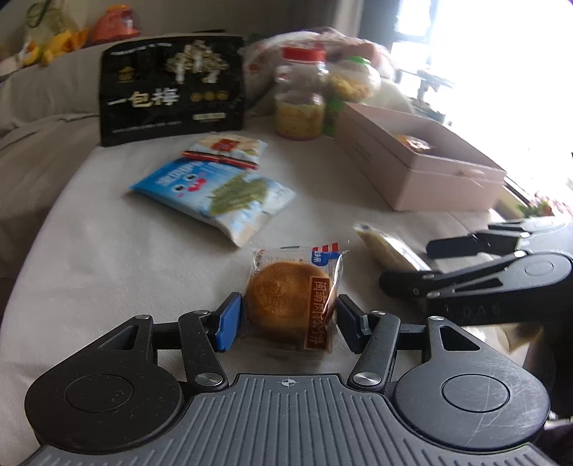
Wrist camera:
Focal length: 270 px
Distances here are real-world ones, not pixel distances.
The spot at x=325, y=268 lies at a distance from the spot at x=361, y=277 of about 5.9 cm.
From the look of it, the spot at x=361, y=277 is 20.0 cm from the camera.
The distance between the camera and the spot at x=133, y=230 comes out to 20.7 cm.
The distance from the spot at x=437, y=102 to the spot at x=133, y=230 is 271.6 cm.
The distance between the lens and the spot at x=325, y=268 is 15.3 cm.
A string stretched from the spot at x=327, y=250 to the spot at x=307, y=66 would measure 31.6 cm.
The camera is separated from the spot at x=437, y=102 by 202.5 cm.
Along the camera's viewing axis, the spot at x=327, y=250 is 16.5 cm out.
